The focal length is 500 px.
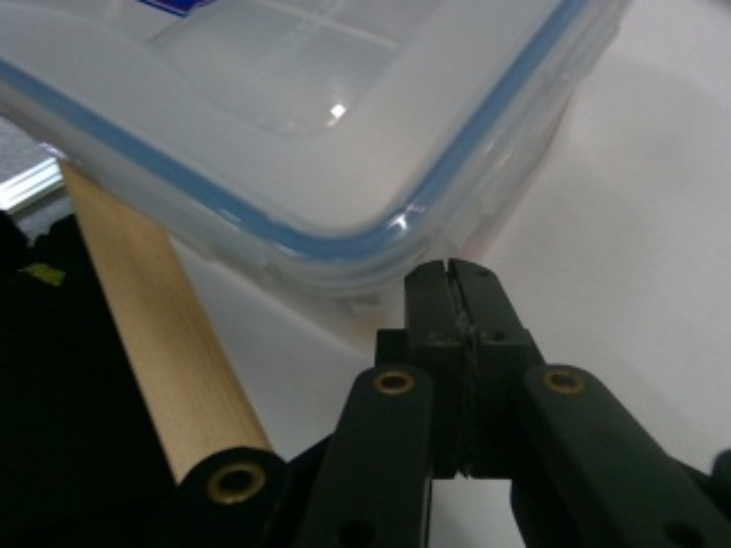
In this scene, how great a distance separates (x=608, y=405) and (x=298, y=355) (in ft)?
0.342

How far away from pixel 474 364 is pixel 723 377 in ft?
0.299

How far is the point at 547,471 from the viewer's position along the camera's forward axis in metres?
0.059

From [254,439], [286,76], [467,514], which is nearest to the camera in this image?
[467,514]

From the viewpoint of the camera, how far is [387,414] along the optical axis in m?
0.065

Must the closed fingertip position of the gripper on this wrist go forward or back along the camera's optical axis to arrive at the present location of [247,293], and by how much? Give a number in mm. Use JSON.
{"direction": "forward", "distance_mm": 55}

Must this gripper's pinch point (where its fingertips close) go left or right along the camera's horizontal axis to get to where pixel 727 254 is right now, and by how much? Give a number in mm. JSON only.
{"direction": "right", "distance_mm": 91}

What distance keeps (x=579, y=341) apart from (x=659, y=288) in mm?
30

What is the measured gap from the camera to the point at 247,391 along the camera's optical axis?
0.494 ft

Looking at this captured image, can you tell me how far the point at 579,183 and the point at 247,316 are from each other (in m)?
0.117

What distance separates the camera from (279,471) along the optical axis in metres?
0.058

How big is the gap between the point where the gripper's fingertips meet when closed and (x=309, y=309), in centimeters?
5.9

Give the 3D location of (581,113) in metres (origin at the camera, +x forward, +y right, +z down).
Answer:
(0.174, 0.078, -0.058)

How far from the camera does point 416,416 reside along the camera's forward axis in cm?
6.4

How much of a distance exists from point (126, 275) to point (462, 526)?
13.8 cm

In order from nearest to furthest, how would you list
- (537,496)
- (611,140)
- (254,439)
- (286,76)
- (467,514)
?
(537,496)
(467,514)
(254,439)
(611,140)
(286,76)

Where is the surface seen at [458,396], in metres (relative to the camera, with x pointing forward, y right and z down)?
(0.080, 0.015, 0.020)

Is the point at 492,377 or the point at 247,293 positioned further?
the point at 247,293

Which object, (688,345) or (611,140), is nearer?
(688,345)

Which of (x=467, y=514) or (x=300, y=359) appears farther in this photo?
(x=300, y=359)

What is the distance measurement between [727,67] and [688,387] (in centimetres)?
12.6

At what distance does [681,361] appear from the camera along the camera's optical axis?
0.129m

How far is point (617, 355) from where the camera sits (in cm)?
13.3

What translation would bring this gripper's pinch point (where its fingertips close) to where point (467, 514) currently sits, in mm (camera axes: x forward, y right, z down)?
(12, 8, 54)

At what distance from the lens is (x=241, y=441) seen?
0.475 feet

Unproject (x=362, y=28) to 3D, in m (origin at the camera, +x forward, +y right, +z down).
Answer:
(0.215, -0.001, -0.106)

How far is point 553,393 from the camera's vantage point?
6.7 cm
